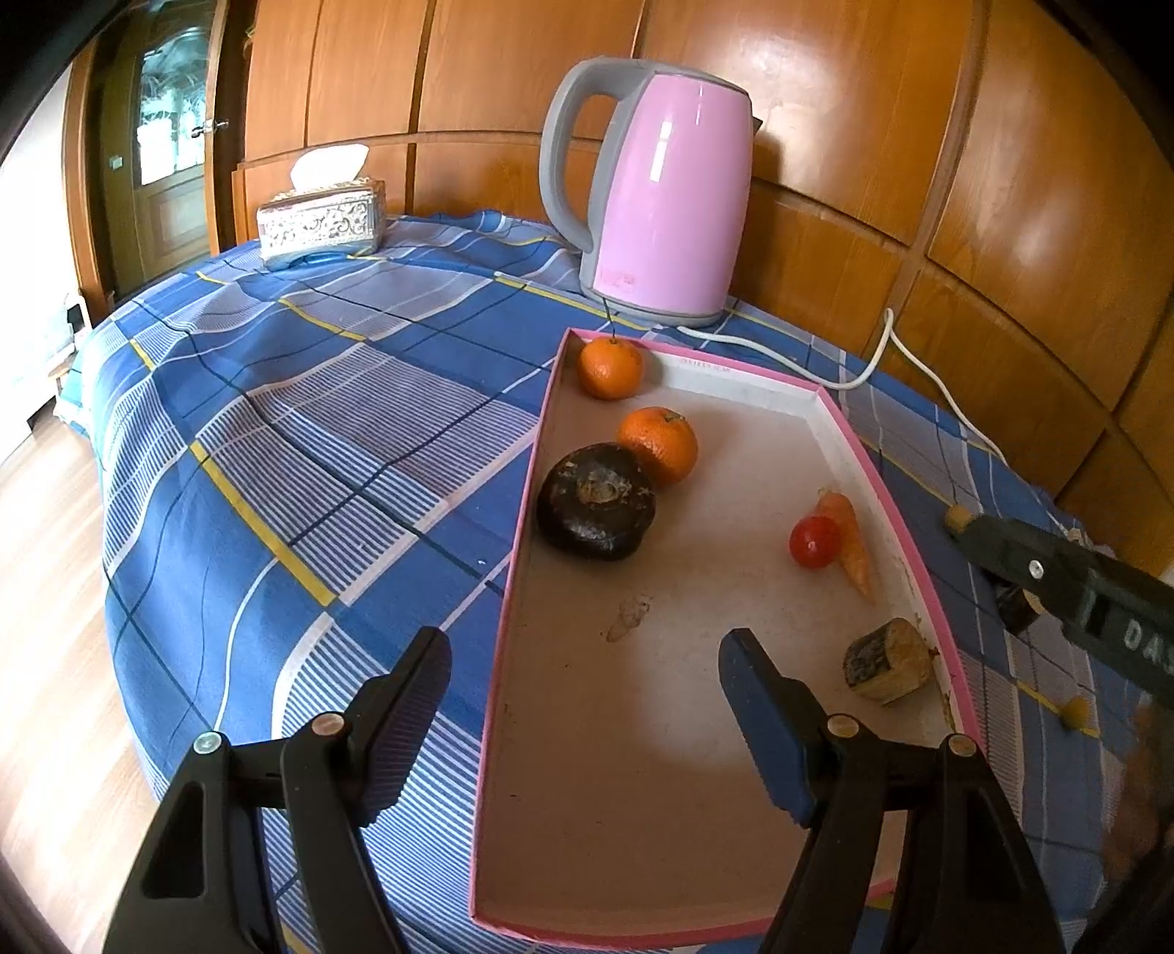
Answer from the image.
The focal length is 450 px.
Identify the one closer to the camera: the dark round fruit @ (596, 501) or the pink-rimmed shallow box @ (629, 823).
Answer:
The pink-rimmed shallow box.
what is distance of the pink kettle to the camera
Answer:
Approx. 13 inches.
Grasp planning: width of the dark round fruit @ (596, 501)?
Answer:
Approx. 2 inches.
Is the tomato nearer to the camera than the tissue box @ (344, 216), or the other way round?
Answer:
The tomato.
